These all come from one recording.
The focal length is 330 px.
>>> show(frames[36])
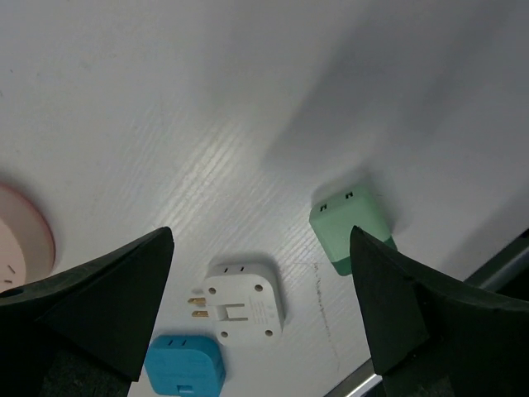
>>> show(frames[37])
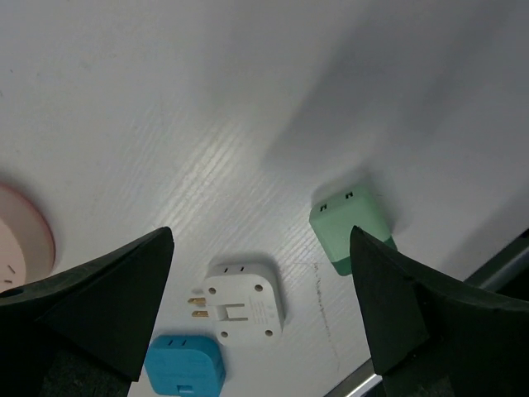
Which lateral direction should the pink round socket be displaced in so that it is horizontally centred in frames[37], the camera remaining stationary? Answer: right
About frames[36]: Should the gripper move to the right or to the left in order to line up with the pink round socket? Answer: left
